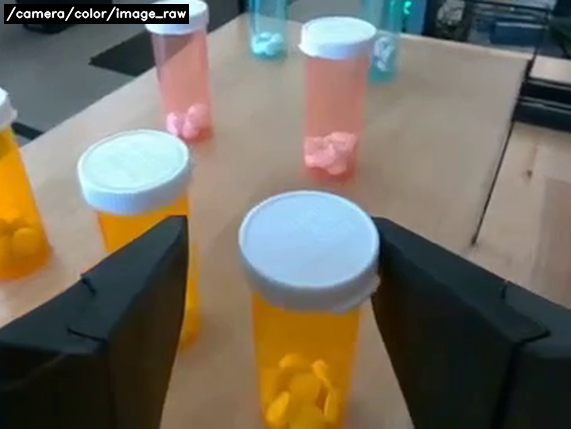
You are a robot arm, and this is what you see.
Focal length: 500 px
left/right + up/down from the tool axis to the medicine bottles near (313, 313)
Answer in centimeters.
right 0.3 cm; down 0.2 cm
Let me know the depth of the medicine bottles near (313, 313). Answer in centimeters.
8.9 cm
